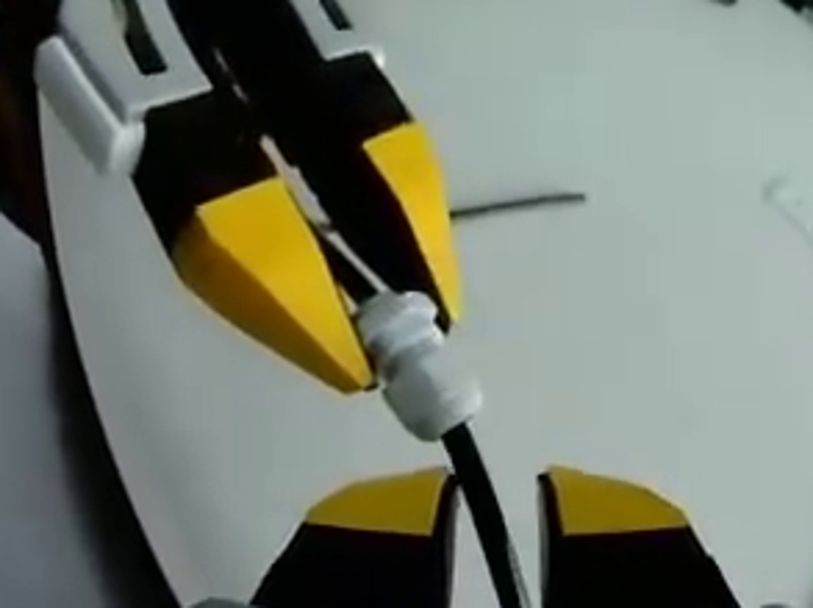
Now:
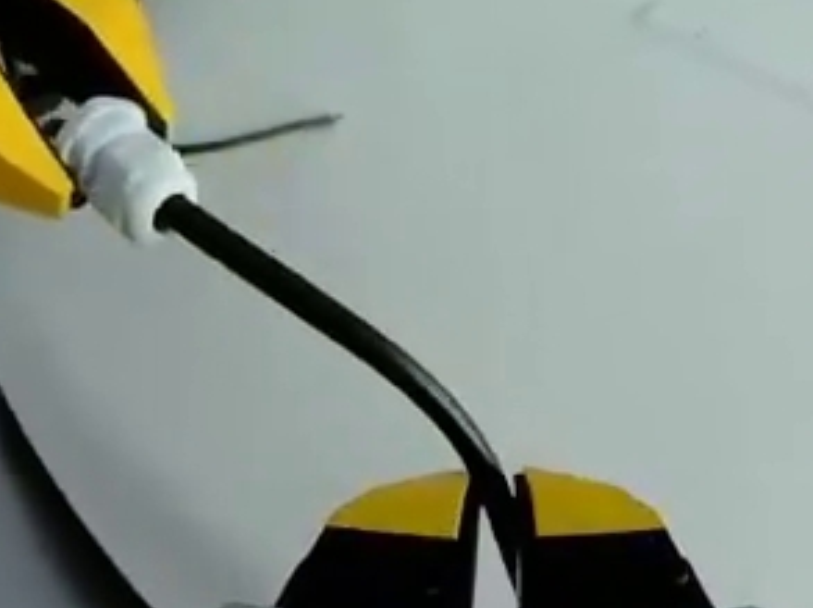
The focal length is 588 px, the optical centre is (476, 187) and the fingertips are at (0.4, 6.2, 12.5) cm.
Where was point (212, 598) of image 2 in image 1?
[203, 589]
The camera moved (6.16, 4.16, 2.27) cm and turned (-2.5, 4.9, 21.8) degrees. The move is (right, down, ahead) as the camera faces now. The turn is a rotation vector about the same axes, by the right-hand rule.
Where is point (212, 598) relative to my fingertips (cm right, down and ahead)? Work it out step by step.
Same point in image 1: (203, 589)
Lens distortion: too large to triangulate
Depth ~ 18.2 cm
Right of the camera ~ -11.0 cm
Down from the camera ~ 17.1 cm
From the fingertips = (right, down, depth) - fingertips = (-11.0, 17.1, 18.2) - (0.4, 6.2, 12.5) = (-11.4, 10.9, 5.7) cm
Between the fingers? no
